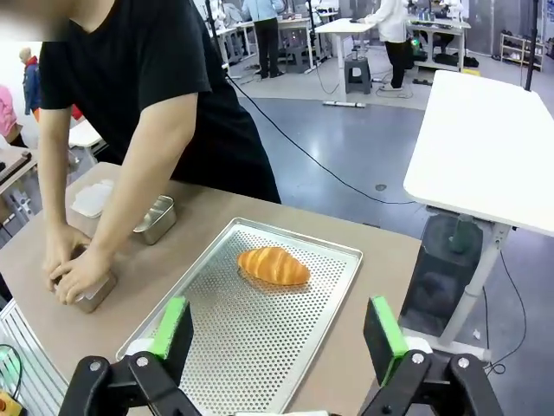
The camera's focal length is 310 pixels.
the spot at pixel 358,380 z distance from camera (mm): 404
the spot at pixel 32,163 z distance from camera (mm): 1662
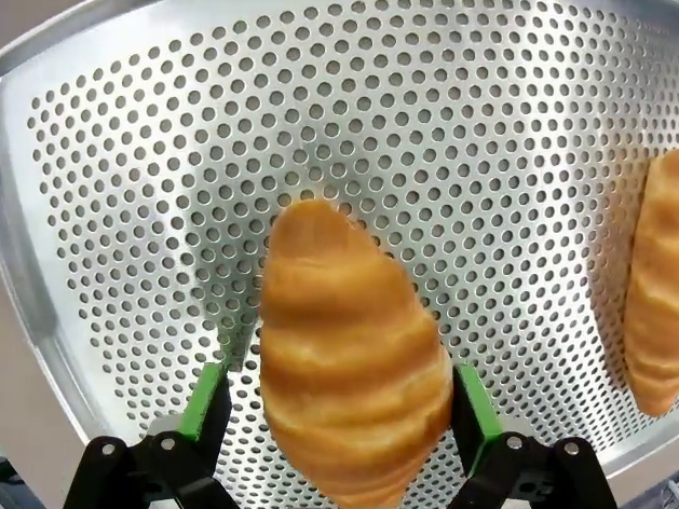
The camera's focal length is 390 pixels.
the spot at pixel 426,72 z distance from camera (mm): 123
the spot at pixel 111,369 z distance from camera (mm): 150
